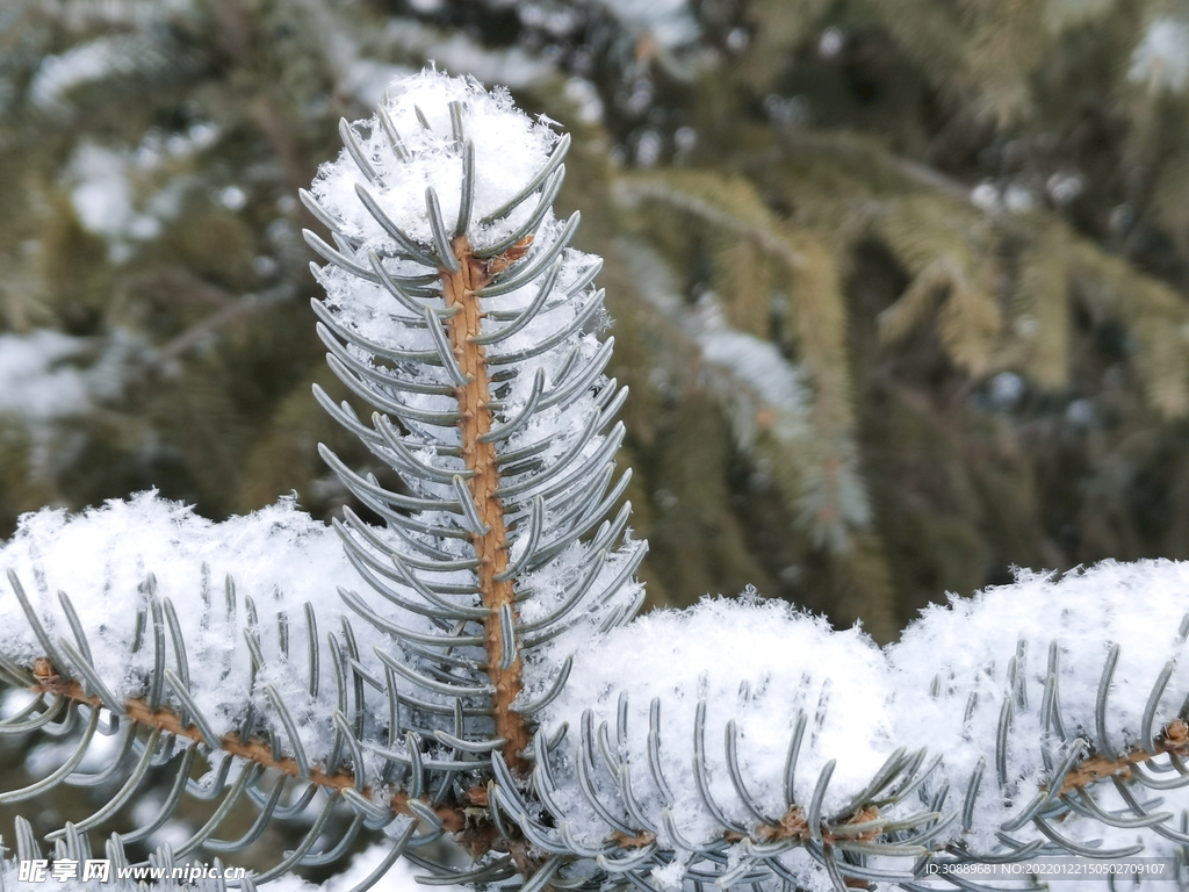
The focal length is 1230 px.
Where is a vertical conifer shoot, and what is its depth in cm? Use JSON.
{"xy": [474, 391], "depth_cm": 17.1}
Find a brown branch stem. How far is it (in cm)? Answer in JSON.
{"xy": [483, 488], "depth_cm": 17.5}
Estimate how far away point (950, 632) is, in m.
0.188
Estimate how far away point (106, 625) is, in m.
0.178
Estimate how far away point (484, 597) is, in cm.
17.7
